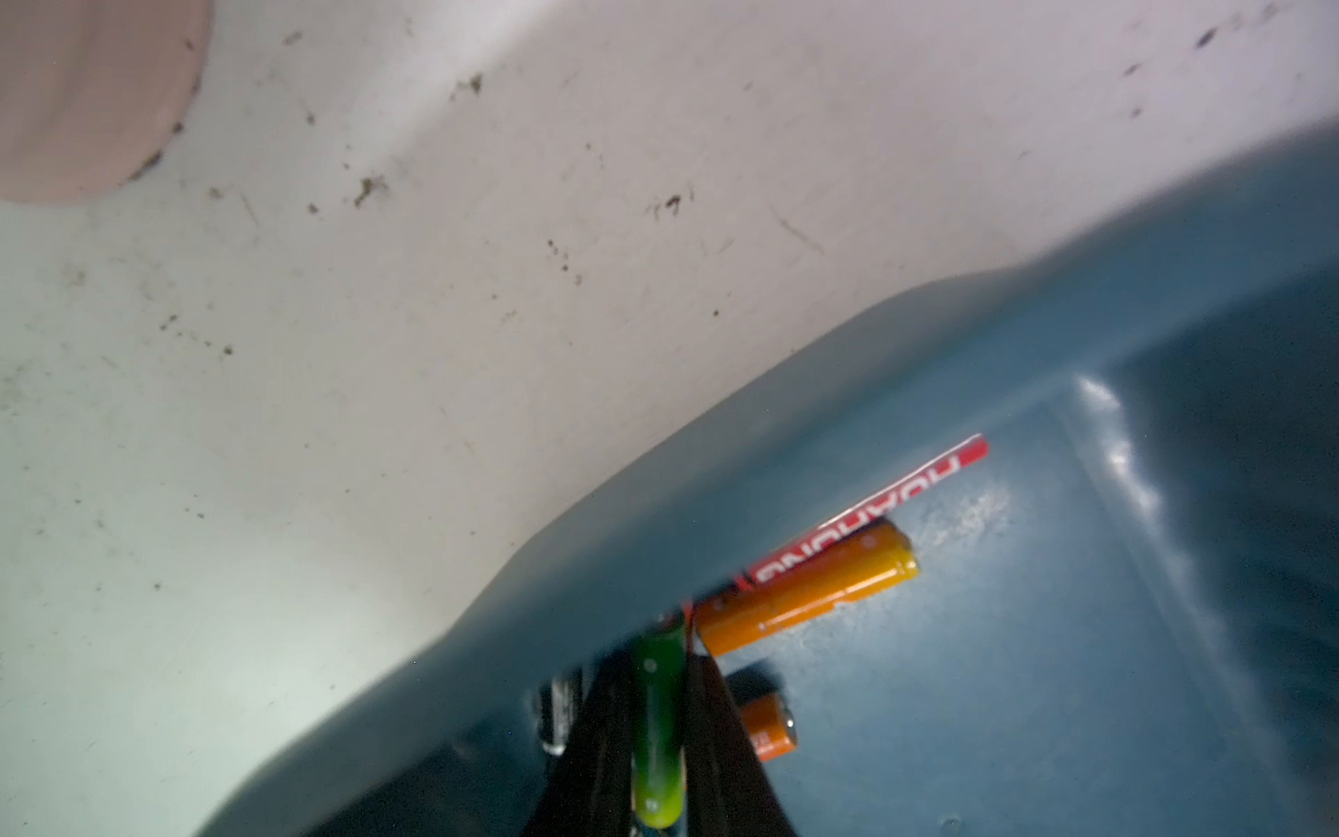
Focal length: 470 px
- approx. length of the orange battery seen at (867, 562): 1.6 inches
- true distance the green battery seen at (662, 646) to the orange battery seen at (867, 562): 1.5 inches
